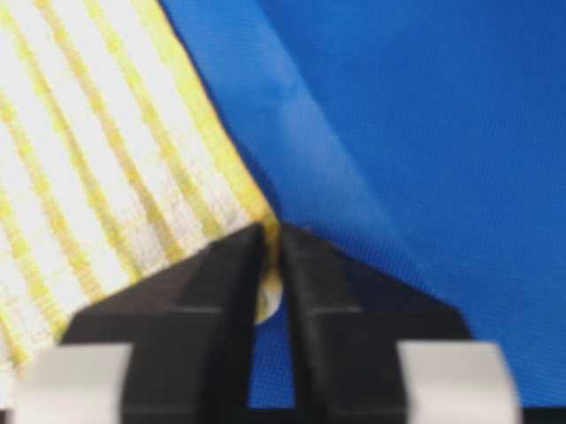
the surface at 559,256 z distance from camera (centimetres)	16
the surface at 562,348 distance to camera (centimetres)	15
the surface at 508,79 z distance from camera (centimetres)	17
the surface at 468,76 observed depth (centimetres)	17
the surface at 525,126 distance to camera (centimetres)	17
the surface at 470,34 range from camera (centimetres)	17
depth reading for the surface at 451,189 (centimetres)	16
